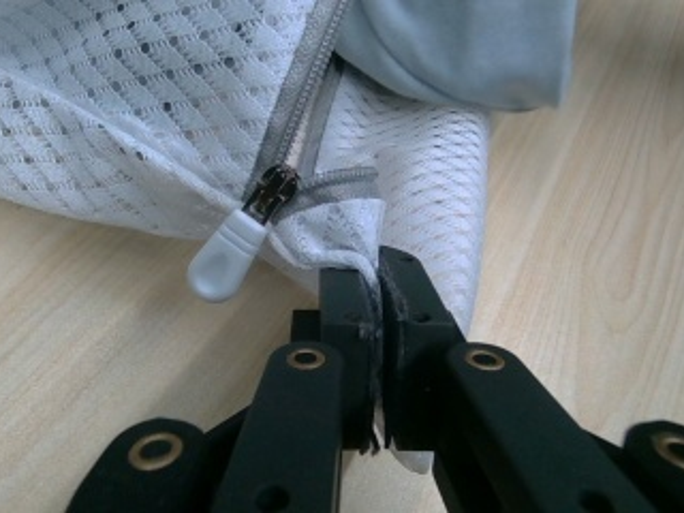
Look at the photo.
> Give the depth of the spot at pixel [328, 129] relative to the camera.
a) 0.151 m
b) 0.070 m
a
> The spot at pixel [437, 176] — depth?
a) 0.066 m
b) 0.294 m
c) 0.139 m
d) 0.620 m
c
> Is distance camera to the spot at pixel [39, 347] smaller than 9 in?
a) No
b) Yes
b
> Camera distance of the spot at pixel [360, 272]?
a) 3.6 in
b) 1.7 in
a
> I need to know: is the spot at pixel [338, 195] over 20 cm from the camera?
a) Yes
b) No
b
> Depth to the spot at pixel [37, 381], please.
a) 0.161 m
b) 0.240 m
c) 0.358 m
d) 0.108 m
d
